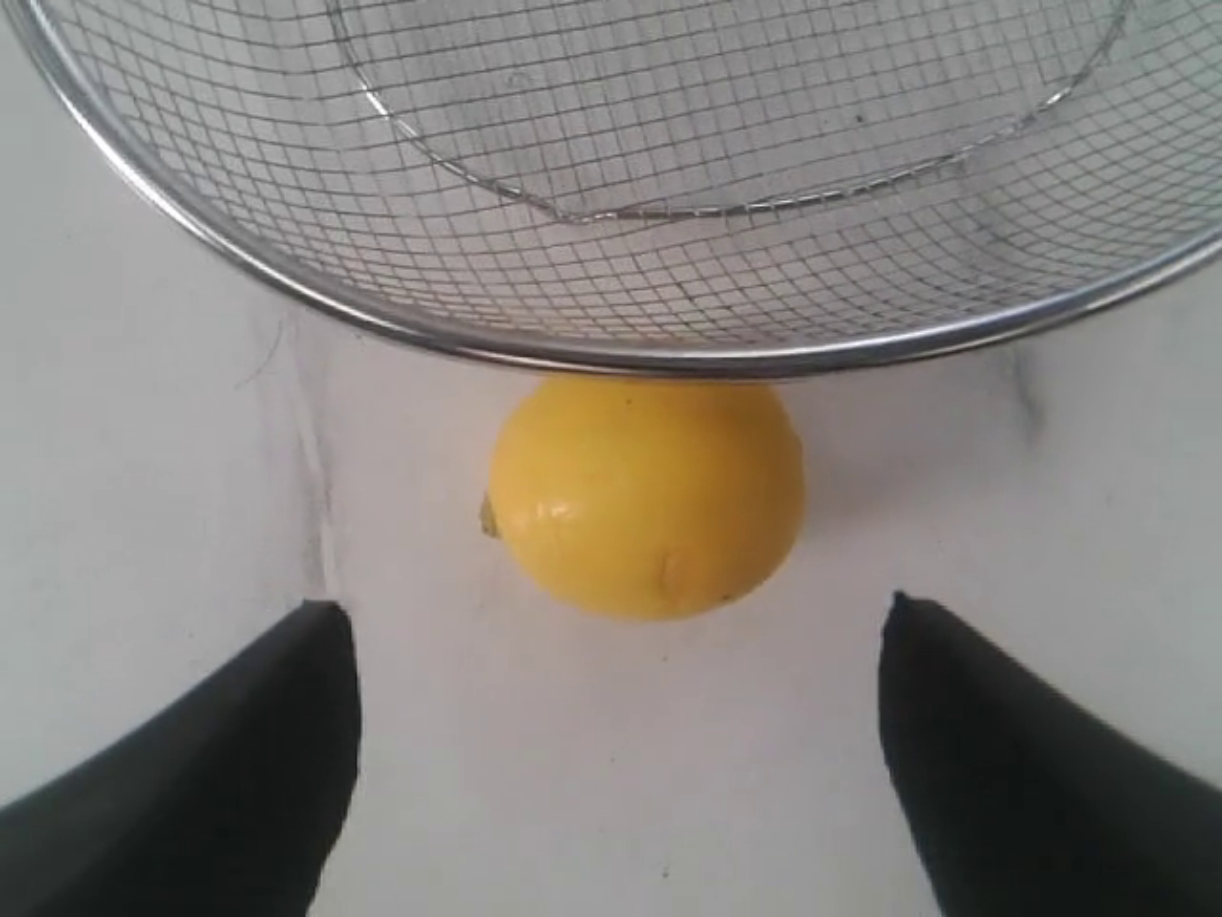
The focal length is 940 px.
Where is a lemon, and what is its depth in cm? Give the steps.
Location: (646, 501)
Endpoints: (488, 492), (803, 507)
Size in the image = sqrt((803 - 488)^2 + (507 - 492)^2) = 315 px
Physical size ≈ 6.3 cm
Distance = focal length * physical size / size in the image = 940 * 6.3 / 315 = 18.8 cm
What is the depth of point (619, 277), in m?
0.22
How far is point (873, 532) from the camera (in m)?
0.24
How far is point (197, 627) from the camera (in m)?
0.21
